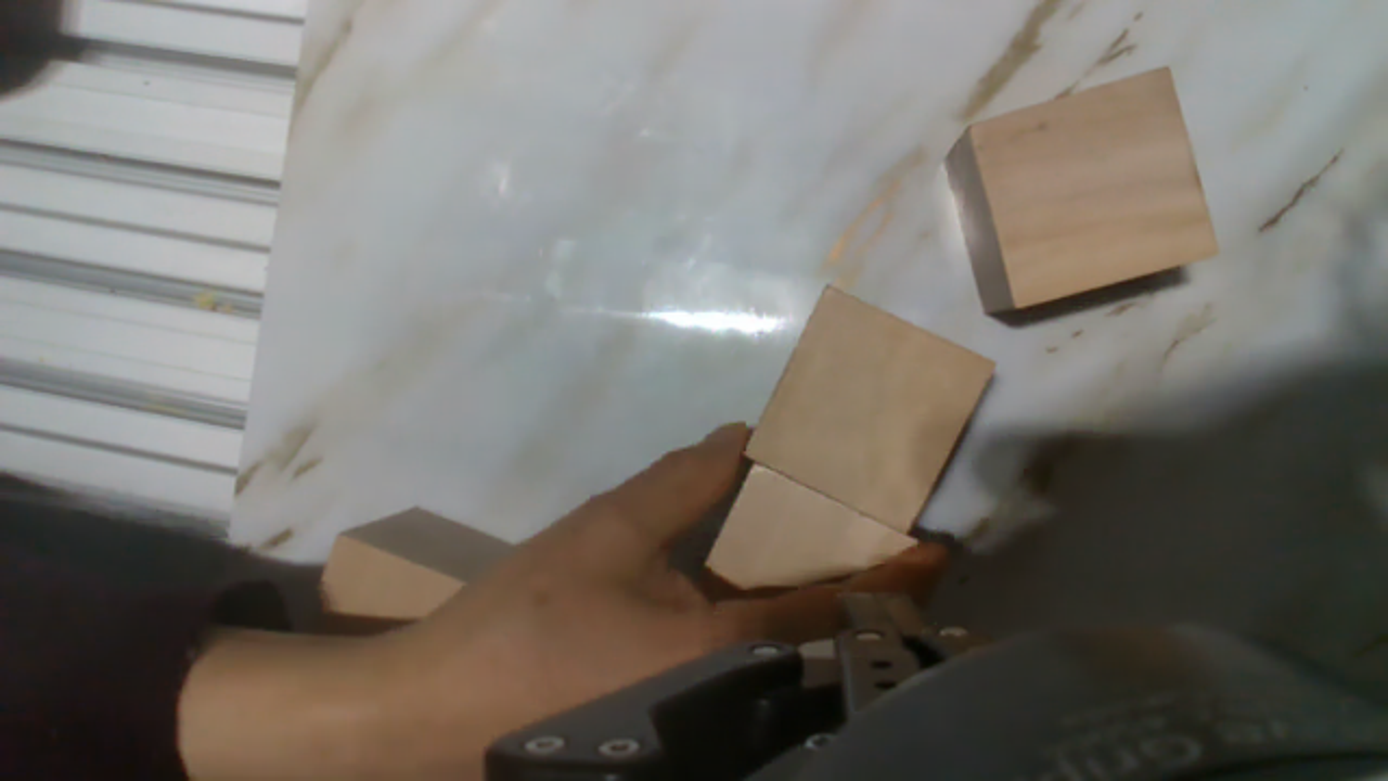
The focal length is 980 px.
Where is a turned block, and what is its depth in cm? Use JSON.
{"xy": [402, 560], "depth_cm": 32.5}
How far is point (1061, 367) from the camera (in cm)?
35.4
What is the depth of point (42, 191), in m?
0.403
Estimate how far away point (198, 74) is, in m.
0.392
